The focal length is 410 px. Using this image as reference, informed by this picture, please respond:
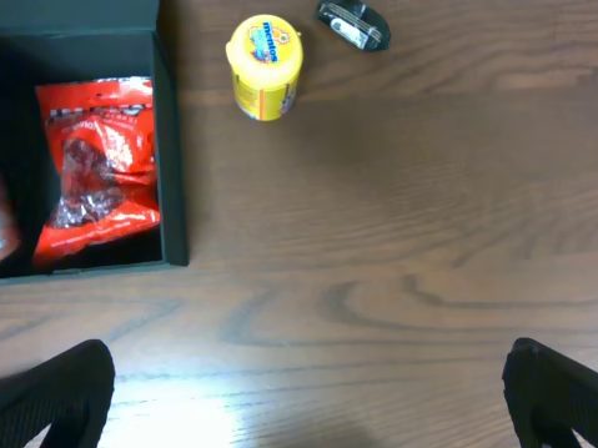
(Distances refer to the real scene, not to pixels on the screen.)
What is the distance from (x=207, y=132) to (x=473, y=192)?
26.8 cm

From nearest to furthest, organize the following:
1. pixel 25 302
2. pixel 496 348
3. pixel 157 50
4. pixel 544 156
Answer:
1. pixel 157 50
2. pixel 25 302
3. pixel 496 348
4. pixel 544 156

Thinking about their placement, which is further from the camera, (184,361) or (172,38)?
(172,38)

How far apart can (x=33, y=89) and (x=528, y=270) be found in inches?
19.79

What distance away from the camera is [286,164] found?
1.273 feet

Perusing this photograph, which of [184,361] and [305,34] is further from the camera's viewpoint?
[305,34]

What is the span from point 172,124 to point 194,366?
0.700 feet

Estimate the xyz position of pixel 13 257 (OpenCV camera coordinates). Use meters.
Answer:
(-0.247, 0.029, 0.351)

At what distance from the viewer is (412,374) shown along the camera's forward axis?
37.4cm

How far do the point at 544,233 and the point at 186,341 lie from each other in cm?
36.4

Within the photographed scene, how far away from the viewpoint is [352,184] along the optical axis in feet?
1.29

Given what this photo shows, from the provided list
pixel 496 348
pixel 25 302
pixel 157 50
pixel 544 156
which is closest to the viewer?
pixel 157 50

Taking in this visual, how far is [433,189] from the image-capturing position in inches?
15.73

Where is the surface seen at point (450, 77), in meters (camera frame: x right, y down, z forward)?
(0.158, -0.152, 0.418)

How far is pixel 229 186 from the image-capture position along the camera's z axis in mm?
380

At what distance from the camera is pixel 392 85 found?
16.13 inches

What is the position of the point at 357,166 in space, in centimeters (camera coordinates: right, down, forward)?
(5.8, -5.6, 39.5)

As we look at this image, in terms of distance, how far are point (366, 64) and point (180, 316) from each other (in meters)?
0.30

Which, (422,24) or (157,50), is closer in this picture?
(157,50)

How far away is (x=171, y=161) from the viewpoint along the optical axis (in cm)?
33.6

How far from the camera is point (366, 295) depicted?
379mm

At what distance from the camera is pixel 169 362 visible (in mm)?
354

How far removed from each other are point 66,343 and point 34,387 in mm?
324
